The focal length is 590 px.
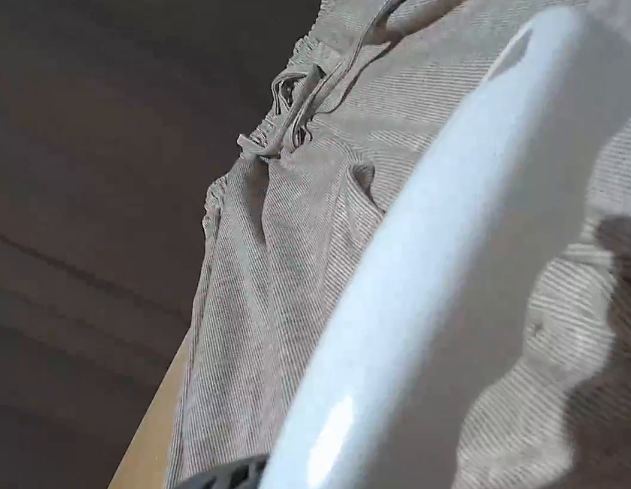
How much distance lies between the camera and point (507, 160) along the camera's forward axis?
0.08m

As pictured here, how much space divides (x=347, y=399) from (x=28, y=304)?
1157 mm

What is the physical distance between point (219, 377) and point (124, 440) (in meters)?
1.05

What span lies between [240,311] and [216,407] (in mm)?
68

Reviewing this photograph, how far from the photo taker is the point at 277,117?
44.8 centimetres

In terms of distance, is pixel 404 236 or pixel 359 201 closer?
pixel 404 236

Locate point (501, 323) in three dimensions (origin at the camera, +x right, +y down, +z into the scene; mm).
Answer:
(27, 11, 82)

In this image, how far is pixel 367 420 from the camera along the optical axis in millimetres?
78

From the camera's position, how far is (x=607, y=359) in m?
0.12

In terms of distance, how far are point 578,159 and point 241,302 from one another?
0.904 feet

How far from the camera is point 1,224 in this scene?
1.05 meters

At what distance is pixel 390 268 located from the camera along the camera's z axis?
0.08 metres

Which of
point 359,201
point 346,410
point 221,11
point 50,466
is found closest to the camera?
point 346,410

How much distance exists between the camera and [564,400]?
0.12 m

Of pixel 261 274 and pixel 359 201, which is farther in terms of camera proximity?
pixel 261 274

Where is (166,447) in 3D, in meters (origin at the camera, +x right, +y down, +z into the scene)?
(-0.109, 0.147, 0.409)

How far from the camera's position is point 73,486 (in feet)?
4.02

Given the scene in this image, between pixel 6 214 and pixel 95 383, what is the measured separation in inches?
15.08

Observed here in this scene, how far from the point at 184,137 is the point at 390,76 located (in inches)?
32.54

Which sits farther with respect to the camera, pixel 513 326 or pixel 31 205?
pixel 31 205

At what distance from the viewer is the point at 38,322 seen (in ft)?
3.62

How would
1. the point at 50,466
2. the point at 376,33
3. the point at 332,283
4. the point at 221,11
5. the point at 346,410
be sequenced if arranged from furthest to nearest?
the point at 50,466 > the point at 221,11 > the point at 376,33 > the point at 332,283 > the point at 346,410

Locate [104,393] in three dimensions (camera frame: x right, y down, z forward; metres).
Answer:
(-0.442, 0.307, 1.180)
